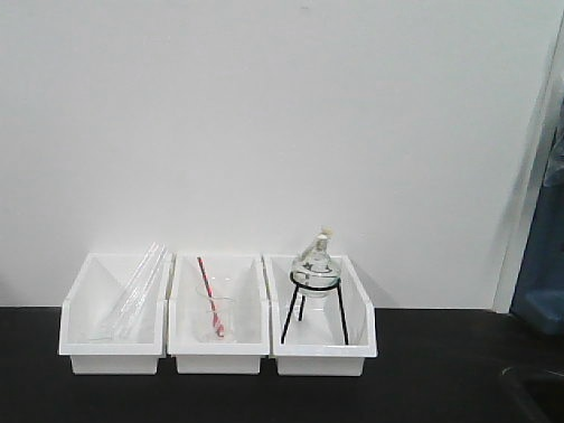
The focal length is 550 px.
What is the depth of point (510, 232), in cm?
98.2
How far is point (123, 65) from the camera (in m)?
0.881
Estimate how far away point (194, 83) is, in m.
0.889
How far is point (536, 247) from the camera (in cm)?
96.3
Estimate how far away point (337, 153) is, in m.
0.935
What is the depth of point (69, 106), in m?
0.906
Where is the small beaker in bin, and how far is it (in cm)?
(224, 306), 100.1 cm
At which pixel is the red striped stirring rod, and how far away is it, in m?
(219, 328), 0.960 m
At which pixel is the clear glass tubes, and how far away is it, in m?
(138, 294), 0.998 m
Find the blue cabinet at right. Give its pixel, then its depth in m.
(543, 294), 0.992 m
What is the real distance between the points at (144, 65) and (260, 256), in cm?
38.1
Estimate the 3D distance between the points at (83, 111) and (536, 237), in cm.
80.5
